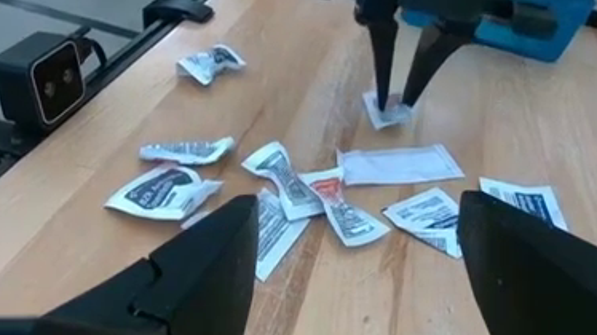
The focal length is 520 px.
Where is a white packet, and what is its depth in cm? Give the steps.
Position in the image: (165, 195)
Endpoints: (117, 192), (214, 192)
Apparent span = 214 − 117 = 97 px
Physical span ≈ 5.4 cm
Depth = focal length × physical span ÷ apparent span = 520 × 5.4 ÷ 97 = 28.9 cm
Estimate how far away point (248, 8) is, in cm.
52.4
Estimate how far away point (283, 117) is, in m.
0.381
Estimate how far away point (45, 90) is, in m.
0.311
